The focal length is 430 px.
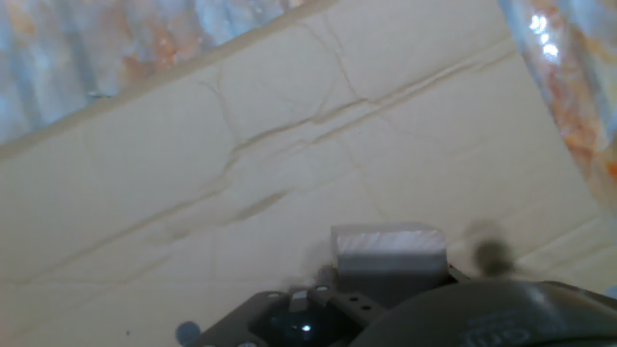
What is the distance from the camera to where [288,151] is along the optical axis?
32.1cm

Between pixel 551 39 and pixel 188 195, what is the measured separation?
0.302 m

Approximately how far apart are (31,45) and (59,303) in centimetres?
18.8

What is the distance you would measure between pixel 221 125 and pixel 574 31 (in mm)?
282

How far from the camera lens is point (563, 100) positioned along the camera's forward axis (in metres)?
0.338

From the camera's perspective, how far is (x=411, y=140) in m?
0.324

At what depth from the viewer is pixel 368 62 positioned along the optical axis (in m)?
0.325

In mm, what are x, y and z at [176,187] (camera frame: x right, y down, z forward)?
(-100, 9, 316)

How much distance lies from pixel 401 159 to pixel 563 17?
17.2 centimetres

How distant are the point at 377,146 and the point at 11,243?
27.1cm

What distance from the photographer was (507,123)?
0.328 m

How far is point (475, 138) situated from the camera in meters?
0.326

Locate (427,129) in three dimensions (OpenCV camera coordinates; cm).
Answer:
(8.4, -3.4, 32.5)

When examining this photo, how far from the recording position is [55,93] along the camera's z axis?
0.321 m

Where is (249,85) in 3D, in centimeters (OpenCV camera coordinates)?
(-4.8, -6.6, 32.1)

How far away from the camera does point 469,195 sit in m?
0.324

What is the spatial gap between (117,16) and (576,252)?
1.258ft

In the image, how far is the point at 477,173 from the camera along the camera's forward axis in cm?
32.5
